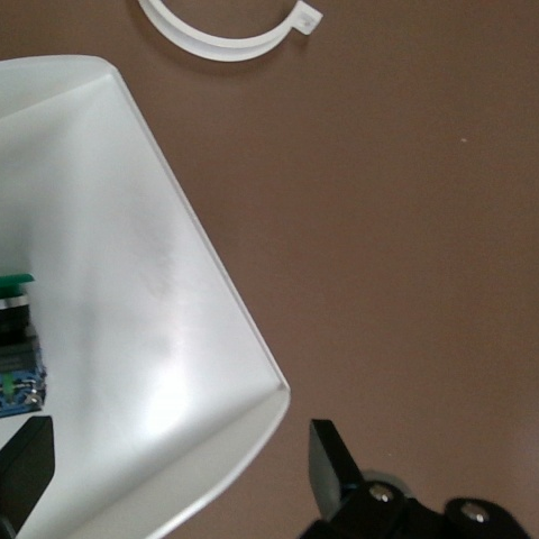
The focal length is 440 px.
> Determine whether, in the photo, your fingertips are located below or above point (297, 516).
above
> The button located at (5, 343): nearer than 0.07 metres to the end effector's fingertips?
no
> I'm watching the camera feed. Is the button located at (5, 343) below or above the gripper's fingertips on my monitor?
above
